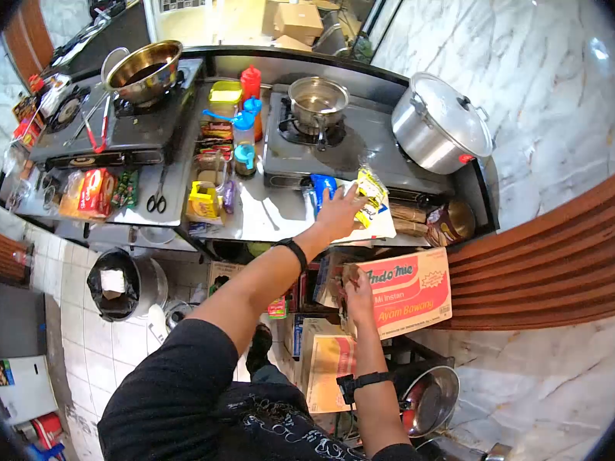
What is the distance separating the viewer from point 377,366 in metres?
0.422

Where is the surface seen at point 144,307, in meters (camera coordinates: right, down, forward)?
(-0.842, 0.408, 0.966)

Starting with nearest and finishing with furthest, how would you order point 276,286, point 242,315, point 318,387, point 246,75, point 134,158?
point 242,315
point 276,286
point 134,158
point 246,75
point 318,387

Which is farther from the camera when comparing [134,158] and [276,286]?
[134,158]

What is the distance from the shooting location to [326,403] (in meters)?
0.705

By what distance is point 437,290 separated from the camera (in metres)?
0.653

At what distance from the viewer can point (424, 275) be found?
0.658 m

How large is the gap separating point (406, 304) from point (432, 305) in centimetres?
9.6

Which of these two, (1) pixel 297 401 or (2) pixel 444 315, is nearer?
(1) pixel 297 401

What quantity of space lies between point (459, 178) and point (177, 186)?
944mm

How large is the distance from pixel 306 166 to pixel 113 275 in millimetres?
862

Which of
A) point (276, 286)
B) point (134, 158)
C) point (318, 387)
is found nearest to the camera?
point (276, 286)

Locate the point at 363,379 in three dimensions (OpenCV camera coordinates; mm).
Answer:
(117, 312, 413)

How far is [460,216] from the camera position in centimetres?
75.1

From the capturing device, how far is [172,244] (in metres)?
0.811

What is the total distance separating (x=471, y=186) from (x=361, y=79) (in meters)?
0.624

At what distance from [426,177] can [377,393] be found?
71.5 cm

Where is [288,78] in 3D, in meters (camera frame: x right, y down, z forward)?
(-0.073, -0.575, 0.758)

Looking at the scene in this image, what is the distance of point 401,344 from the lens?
3.798ft

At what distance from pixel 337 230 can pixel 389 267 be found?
0.243 meters

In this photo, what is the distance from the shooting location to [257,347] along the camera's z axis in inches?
45.18

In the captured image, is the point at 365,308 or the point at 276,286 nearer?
the point at 276,286

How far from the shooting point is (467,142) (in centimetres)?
53.5
